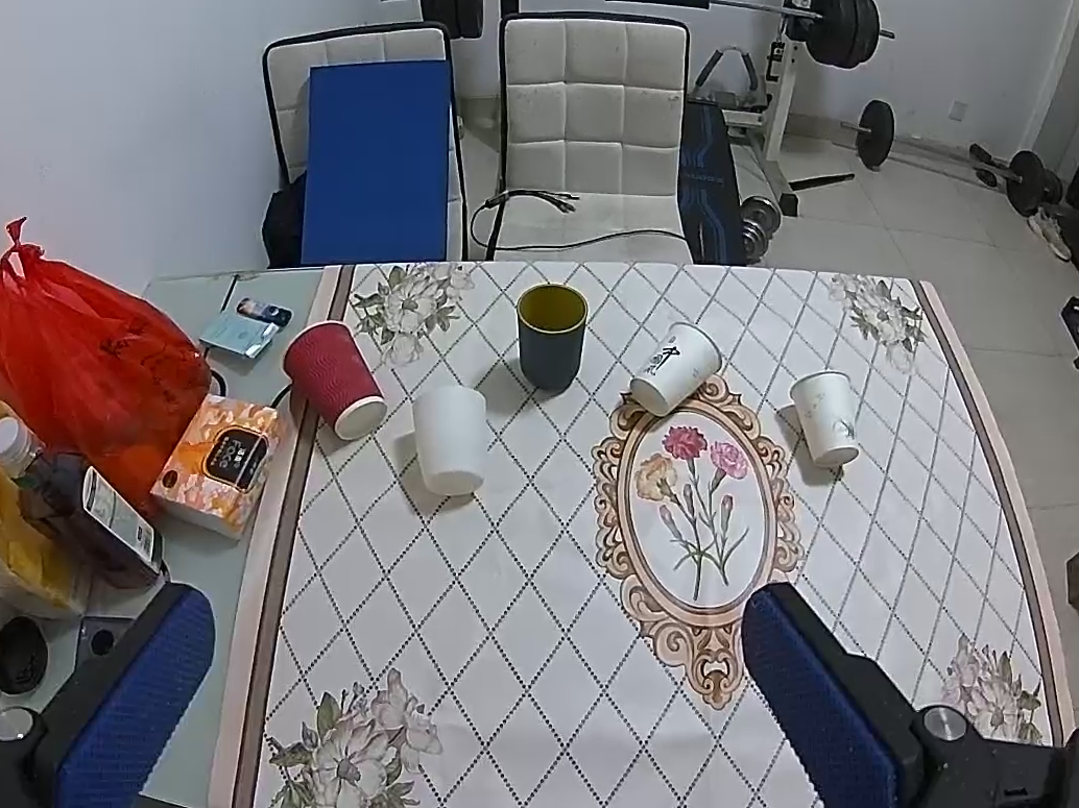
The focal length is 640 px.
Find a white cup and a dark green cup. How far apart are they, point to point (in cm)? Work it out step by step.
White cup: at (689, 356), depth ≈ 68.0 cm
Dark green cup: at (550, 314), depth ≈ 70.2 cm
Gap across the image ≈ 16.0 cm
Depth gap = 70.2 - 68.0 = 2.2 cm
Distance = sqrt(gap across the image^2 + depth gap^2) = sqrt(16.0^2 + 2.2^2) = 16.2 cm
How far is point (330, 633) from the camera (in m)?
0.578
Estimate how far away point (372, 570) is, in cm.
61.6
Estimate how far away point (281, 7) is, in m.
1.291
